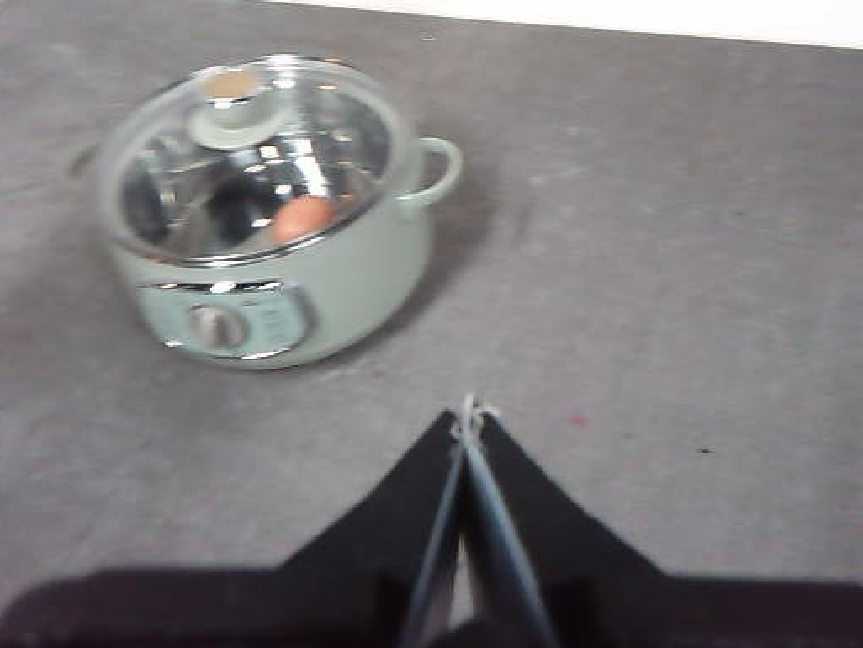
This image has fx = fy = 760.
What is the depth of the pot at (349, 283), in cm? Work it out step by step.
Physical span ≈ 23.0 cm
Edges: (128, 288), (414, 131)
Span in the image = √((414 − 128)² + (288 − 131)²) = 326 px
Distance from the camera = focal length × physical span / span in the image = 760 × 23.0 / 326 = 53.6 cm
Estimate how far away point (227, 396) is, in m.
0.58
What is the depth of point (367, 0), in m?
0.94
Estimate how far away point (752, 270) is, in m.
0.62
